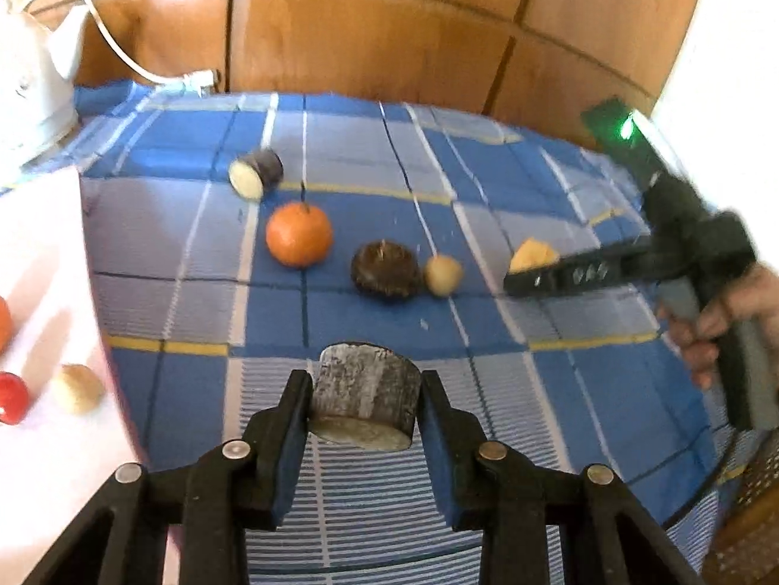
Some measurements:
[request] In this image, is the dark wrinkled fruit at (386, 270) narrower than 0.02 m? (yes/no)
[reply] No
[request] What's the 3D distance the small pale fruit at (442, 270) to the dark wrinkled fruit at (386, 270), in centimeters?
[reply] It comes to 4 cm.
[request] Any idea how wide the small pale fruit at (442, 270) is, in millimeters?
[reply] Around 25 mm across.
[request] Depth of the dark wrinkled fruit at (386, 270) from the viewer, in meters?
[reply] Somewhere near 0.22 m.
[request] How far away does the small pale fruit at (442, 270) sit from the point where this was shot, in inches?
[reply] Somewhere near 9 in.
